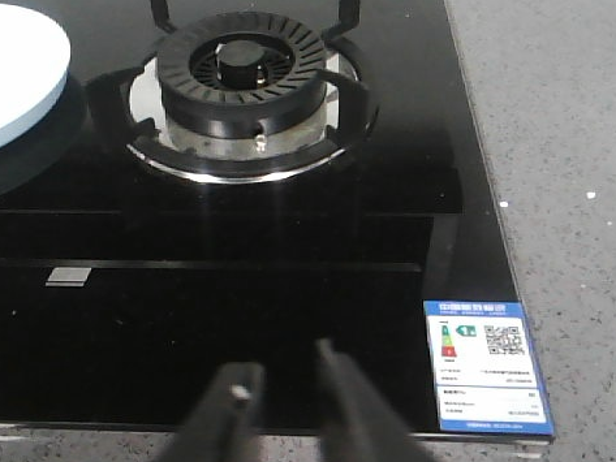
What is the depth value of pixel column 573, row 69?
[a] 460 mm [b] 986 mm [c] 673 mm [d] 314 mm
a
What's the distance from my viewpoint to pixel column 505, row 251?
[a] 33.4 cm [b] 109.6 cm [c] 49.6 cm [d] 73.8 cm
a
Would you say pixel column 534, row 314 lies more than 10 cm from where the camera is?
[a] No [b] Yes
b
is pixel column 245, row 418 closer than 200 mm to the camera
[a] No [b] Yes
b
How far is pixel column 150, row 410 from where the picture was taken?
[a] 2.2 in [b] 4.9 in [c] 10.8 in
c
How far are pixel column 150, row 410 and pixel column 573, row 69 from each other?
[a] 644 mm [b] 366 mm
b
